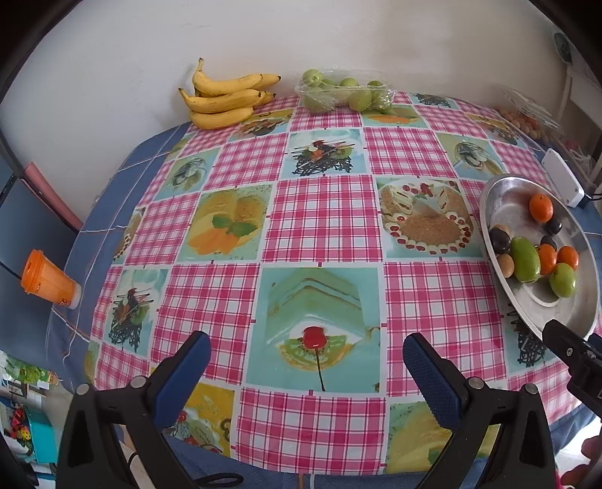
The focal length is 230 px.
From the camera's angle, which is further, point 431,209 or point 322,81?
point 322,81

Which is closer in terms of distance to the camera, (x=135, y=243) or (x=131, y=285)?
(x=131, y=285)

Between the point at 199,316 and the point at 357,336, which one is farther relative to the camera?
the point at 199,316

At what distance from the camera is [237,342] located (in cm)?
20.0

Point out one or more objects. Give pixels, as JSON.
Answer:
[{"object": "orange cup", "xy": [47, 280]}, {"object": "bowl", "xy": [523, 301]}]

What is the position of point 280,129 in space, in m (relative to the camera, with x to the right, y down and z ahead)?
(-0.043, -0.238, 0.355)

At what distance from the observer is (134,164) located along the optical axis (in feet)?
1.524

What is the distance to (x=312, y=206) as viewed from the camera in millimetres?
261

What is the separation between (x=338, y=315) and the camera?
0.197m

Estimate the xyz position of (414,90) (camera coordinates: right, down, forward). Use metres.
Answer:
(0.253, -0.406, 0.376)

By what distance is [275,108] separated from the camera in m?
0.419

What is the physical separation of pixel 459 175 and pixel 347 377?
287mm

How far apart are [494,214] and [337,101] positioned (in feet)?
1.019

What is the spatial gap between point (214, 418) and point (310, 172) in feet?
1.000

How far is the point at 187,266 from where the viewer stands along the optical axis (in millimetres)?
253

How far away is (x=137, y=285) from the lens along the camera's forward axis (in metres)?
0.257

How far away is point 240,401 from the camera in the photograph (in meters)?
0.171

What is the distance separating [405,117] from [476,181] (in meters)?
0.181
